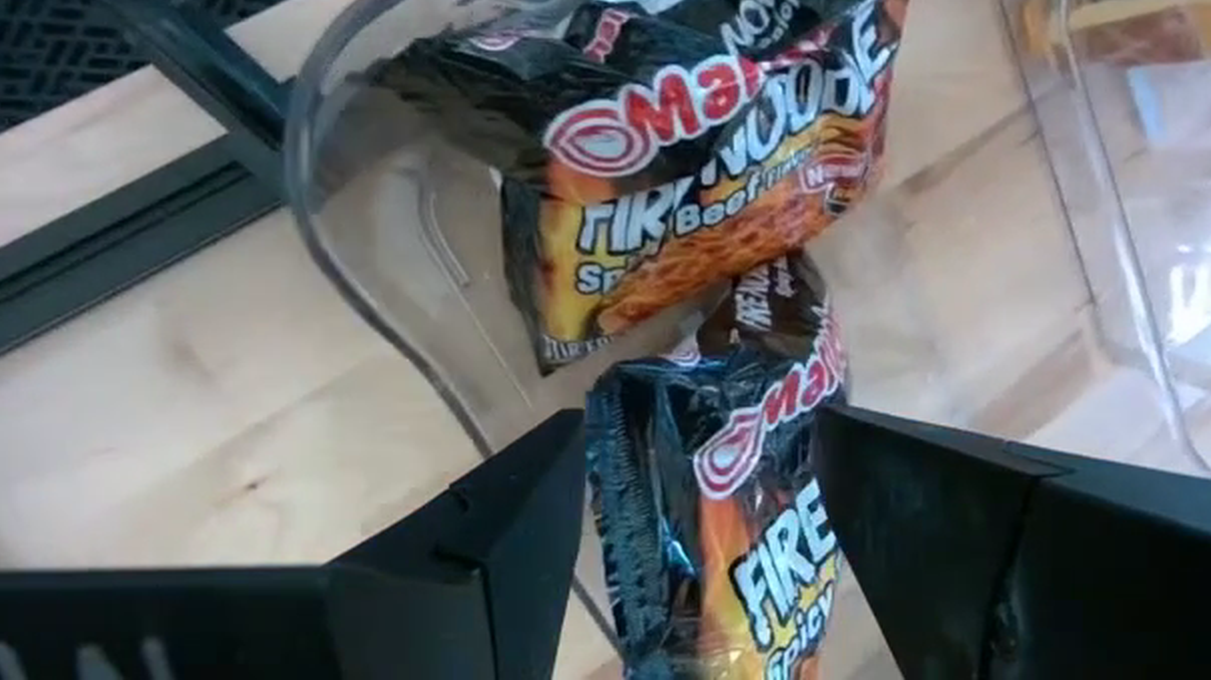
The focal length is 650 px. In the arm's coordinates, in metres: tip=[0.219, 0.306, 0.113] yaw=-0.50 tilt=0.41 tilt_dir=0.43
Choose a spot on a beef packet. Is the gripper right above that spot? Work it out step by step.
Beef packet: pixel (720, 548)
Going straight down, the gripper lands at: (651, 411)
Error right in the image ~ 0.012 m
Error up in the image ~ -0.029 m
Image right, in the arm's axes = (cos(yaw), sin(yaw)) = (cos(-0.50), sin(-0.50)) = (0.878, -0.479)
Image up, in the arm's axes = (-sin(yaw), cos(yaw)) = (0.479, 0.878)
Move = error right * image right + error up * image up = 0.012 * (0.878, -0.479) + (-0.029) * (0.479, 0.878) = (-0.003, -0.031) m
Goal = tip + move = (0.219, 0.306) + (-0.003, -0.031) = (0.216, 0.275) m
Length of the move = sqrt((-0.003)**2 + (-0.031)**2) = 0.031 m
Lined up (within 0.02 m)? 0.031 >= 0.02, so no
